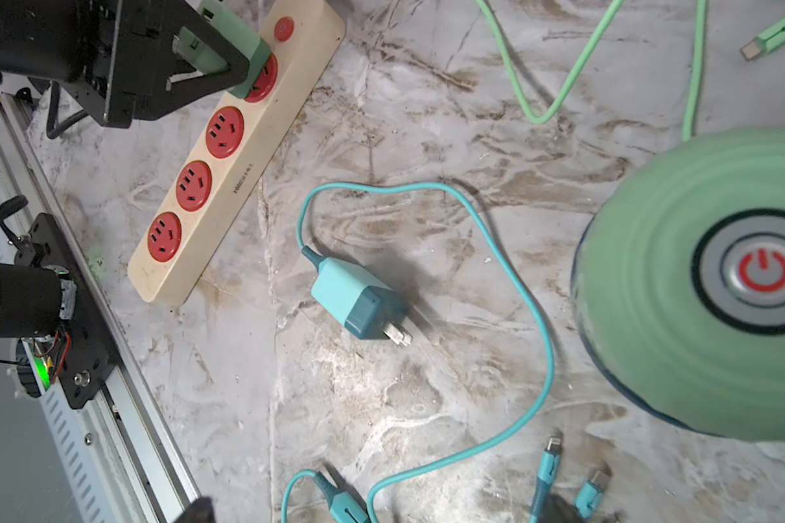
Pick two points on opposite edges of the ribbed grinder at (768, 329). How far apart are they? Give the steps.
Real size ≈ 7.3 cm
Endpoints: (765, 439), (775, 130)
Apparent size = √((775 - 765)² + (439 - 130)²) = 309 px
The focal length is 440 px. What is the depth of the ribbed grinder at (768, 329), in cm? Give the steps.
Distance from the camera = focal length · real size / apparent size = 440 · 7.3 / 309 = 10.4 cm
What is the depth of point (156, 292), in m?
0.338
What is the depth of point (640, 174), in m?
0.128
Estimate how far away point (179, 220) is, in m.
0.331
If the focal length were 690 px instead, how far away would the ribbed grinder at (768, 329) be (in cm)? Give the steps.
Distance from the camera = focal length · real size / apparent size = 690 · 7.3 / 309 = 16.3 cm
